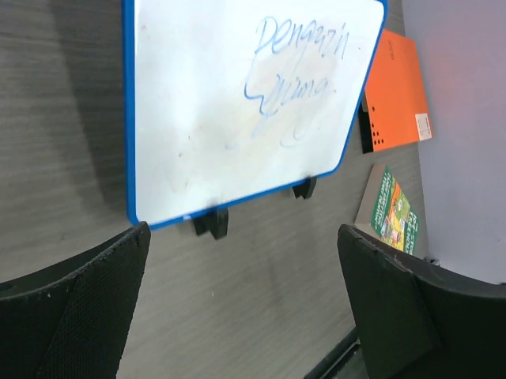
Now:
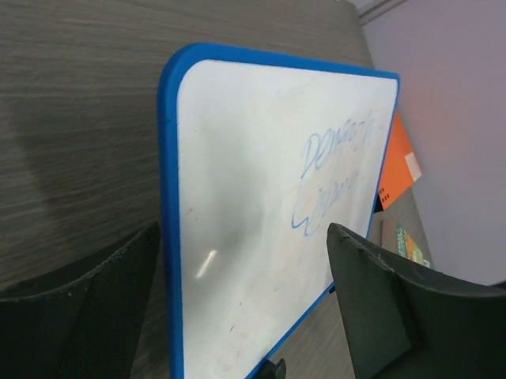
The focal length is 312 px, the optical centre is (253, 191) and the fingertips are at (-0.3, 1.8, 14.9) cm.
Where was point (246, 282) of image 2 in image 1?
[194, 123]
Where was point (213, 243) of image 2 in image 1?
[158, 64]
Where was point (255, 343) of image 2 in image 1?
[205, 186]
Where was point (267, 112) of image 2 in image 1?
out of view
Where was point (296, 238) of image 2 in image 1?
[249, 109]
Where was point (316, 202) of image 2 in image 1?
[273, 86]
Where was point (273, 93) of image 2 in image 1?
out of view
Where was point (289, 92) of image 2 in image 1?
out of view
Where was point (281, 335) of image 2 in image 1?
[233, 196]
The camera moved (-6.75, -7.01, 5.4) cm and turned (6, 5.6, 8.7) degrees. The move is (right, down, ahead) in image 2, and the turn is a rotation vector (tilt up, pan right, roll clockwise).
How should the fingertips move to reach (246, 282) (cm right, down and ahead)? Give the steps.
Same point in image 1: (194, 123)
Lens distortion: small
With the camera's turn undone = (194, 123) rotated by (-6, -5.6, -8.7) degrees = (156, 167)
Parallax in y = 167 − 282 = -115 px
Pixels from centre = 167 − 191 = -24 px
Depth = (focal length × move down − pixels from centre × move ahead) / parallax = (312 × (-7.01) − (-24) × 5.4) / (-115) = (-2187.12 − (-129.6)) / (-115) = -2057.52 / (-115) = 17.9 cm
Right of the camera = (x − centre x) × depth / focal length = (246 − 253) × 17.9 / 312 = -0.4 cm
Down from the camera = (y − centre y) × depth / focal length = (282 − 191) × 17.9 / 312 = 5.2 cm
Offset = (right, down, depth) − fingertips = (-0.4, 5.2, 17.9) − (-0.3, 1.8, 14.9) = (-0.1, 3.4, 3.0) cm
Between the fingers? no
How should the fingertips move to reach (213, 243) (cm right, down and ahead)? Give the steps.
Same point in image 1: (158, 64)
Lens distortion: small
With the camera's turn undone = (158, 64) rotated by (-6, -5.6, -8.7) degrees = (112, 115)
Parallax in y = 115 − 243 = -128 px
Pixels from centre = 115 − 191 = -76 px
Depth = (focal length × move down − pixels from centre × move ahead) / parallax = (312 × (-7.01) − (-76) × 5.4) / (-128) = (-2187.12 − (-410.4)) / (-128) = -1776.72 / (-128) = 13.9 cm
Right of the camera = (x − centre x) × depth / focal length = (213 − 253) × 13.9 / 312 = -1.8 cm
Down from the camera = (y − centre y) × depth / focal length = (243 − 191) × 13.9 / 312 = 2.3 cm
Offset = (right, down, depth) − fingertips = (-1.8, 2.3, 13.9) − (-0.3, 1.8, 14.9) = (-1.5, 0.5, -1.0) cm
Between the fingers? yes
